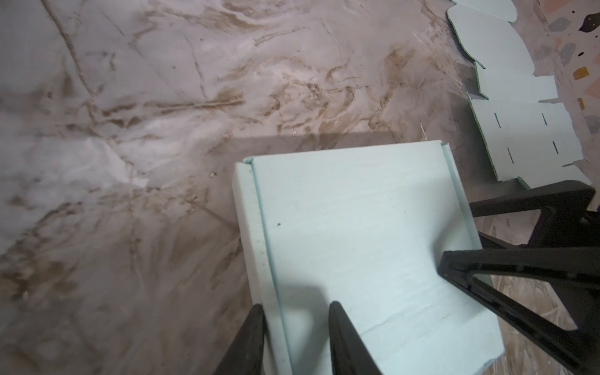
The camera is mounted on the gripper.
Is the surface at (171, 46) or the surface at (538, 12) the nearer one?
surface at (171, 46)
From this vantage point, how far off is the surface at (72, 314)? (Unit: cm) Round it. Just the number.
9
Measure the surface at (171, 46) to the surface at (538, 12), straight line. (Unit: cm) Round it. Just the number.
68
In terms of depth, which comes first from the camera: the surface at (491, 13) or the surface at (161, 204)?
surface at (161, 204)
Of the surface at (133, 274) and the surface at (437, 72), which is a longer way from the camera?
surface at (437, 72)
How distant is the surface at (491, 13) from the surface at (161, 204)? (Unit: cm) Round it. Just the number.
52
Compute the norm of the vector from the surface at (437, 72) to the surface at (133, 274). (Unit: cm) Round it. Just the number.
33
